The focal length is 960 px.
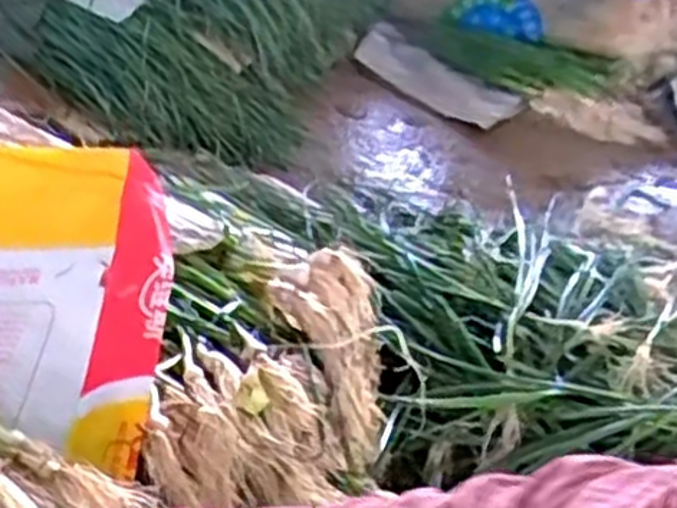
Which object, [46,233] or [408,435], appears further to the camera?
[408,435]

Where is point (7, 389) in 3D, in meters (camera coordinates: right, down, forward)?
(-0.253, 0.104, 0.711)

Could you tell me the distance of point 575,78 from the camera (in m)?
2.031

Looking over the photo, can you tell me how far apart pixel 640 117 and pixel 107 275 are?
4.903 feet

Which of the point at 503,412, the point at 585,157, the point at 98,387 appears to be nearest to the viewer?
the point at 98,387

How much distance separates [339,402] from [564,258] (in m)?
0.600

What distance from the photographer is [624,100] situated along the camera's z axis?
2.022 meters

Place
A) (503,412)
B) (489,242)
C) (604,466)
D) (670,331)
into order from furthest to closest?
1. (489,242)
2. (670,331)
3. (503,412)
4. (604,466)

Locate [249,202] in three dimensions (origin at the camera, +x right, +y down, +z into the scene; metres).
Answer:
(-0.133, -0.076, 1.421)

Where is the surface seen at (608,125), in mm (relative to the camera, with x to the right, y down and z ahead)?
(539, -255, 2012)

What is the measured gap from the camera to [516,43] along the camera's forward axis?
2060 millimetres

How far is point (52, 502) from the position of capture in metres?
0.608

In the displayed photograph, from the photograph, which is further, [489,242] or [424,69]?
[424,69]

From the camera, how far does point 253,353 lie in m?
0.800

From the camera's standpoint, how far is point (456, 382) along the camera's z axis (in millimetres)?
1090

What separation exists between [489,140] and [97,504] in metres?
1.481

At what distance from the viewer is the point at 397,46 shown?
2.133 m

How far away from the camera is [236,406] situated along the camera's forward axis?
72.8 centimetres

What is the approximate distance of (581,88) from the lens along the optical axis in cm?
202.3

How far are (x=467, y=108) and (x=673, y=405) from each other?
1.039 meters

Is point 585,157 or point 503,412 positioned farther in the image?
point 585,157

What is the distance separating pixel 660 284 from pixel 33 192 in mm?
909

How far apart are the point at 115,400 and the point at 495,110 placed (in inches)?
57.60
